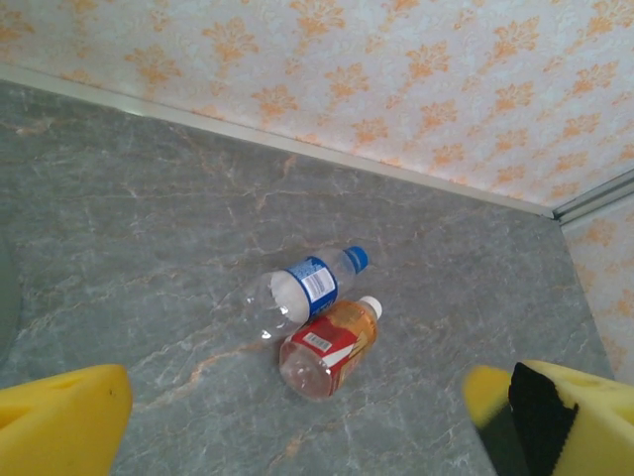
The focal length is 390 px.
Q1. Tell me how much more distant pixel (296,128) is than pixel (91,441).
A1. ~17.7 inches

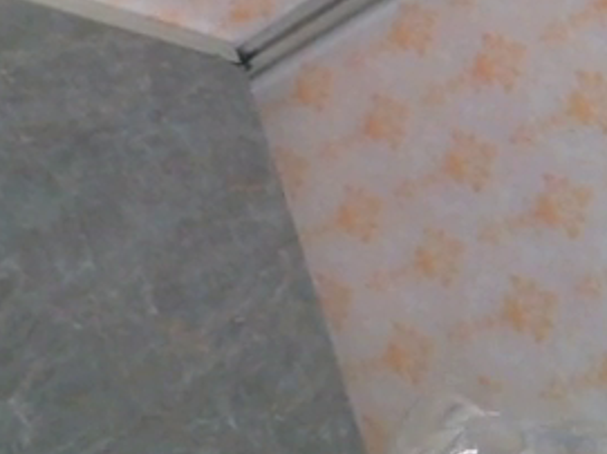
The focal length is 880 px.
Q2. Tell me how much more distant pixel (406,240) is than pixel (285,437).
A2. ~5.5 inches

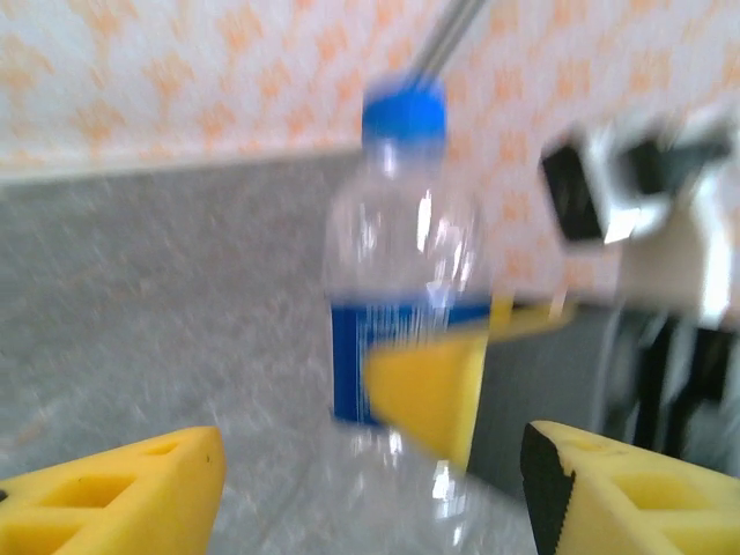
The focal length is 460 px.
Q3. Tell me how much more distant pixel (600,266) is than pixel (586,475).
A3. ~23.2 inches

